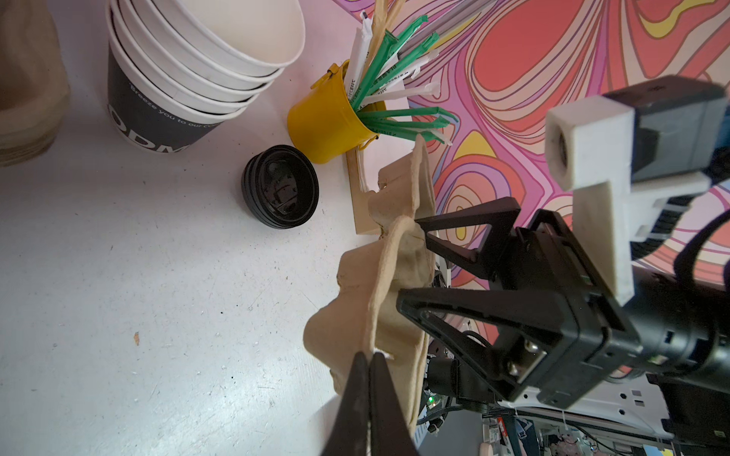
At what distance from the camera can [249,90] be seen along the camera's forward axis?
0.167m

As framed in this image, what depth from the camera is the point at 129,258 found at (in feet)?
0.706

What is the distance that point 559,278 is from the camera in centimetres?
13.5

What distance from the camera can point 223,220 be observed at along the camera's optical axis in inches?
11.01

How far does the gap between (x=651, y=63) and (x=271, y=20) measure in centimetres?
72.4

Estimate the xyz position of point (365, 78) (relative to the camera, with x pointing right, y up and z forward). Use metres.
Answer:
(0.001, 0.153, 0.277)

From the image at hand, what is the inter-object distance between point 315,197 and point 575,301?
280 millimetres

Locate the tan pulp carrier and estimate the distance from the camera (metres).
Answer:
(389, 276), 0.120 metres

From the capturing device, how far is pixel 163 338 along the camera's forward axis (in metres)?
0.223

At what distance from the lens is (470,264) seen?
20.9 centimetres

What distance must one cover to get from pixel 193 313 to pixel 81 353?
0.072 metres

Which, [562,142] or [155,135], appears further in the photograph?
[155,135]

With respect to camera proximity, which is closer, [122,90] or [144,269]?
[122,90]

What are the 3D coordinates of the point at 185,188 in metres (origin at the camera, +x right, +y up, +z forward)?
(-0.179, 0.037, 0.256)

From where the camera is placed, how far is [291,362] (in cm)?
31.0

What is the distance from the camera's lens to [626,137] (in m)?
0.101

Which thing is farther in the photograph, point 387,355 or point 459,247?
point 459,247

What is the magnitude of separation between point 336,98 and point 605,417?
523 mm
